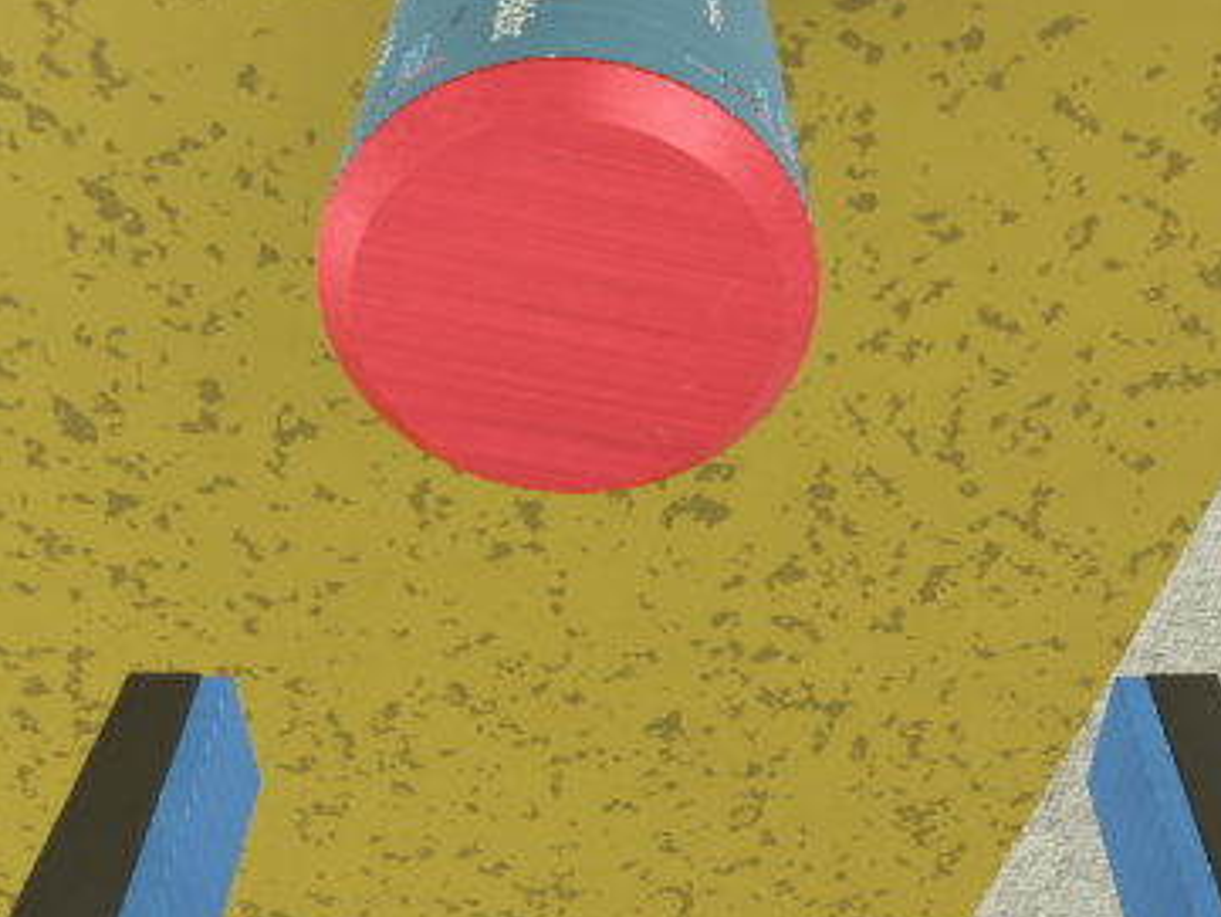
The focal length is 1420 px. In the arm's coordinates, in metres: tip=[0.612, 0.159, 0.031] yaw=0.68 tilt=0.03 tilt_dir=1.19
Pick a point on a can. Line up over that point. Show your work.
Can: pixel (573, 177)
Spot straight below the gripper: (659, 299)
Gap right in the picture ~ -0.008 m
Gap up in the picture ~ 0.014 m
Picture right, in the arm's axes = (cos(yaw), sin(yaw)) = (cos(0.68), sin(0.68)) = (0.778, 0.629)
Picture up, in the arm's axes = (-sin(yaw), cos(yaw)) = (-0.629, 0.778)
Move = gap right * picture right + gap up * picture up = -0.008 * (0.778, 0.629) + 0.014 * (-0.629, 0.778) = (-0.015, 0.006) m
New position = tip + move = (0.612, 0.159) + (-0.015, 0.006) = (0.597, 0.165) m
Distance to move = sqrt((-0.015)**2 + 0.006**2) = 0.016 m
Lined up to begin with (within 0.02 m)? 0.016 < 0.02, so yes
